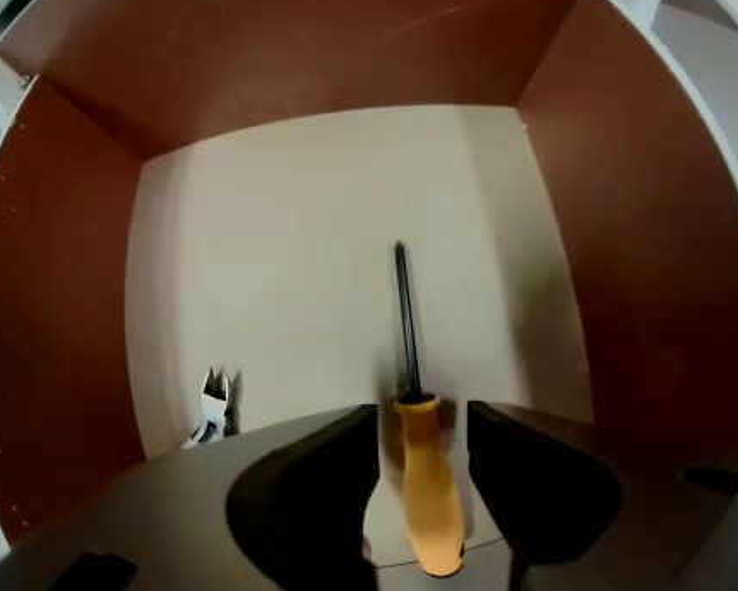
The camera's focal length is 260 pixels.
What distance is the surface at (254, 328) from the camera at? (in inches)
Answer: 5.3
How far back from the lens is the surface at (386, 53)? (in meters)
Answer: 0.111
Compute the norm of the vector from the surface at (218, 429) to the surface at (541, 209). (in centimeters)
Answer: 21.5
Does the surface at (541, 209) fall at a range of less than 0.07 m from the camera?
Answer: no
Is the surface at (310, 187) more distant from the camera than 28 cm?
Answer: no
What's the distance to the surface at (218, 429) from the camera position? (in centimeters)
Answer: 12.5
